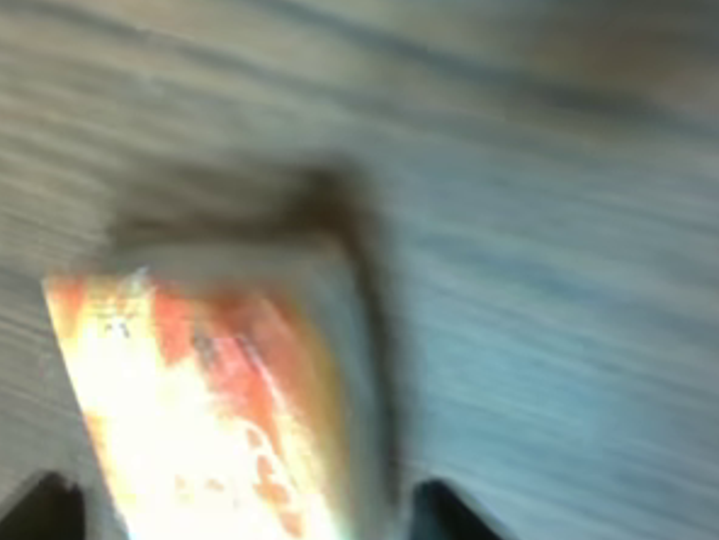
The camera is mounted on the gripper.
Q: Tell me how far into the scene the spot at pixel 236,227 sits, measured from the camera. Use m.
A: It's about 0.145 metres away.
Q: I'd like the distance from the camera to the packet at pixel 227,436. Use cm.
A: About 12.9 centimetres.
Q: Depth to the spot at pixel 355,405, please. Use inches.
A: 5.6 inches, roughly.
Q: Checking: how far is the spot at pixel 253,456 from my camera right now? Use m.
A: The camera is 0.129 metres from the spot at pixel 253,456.
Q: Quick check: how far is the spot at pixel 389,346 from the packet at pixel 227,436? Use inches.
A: Around 1.4 inches, point to point.
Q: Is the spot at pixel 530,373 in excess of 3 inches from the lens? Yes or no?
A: Yes.
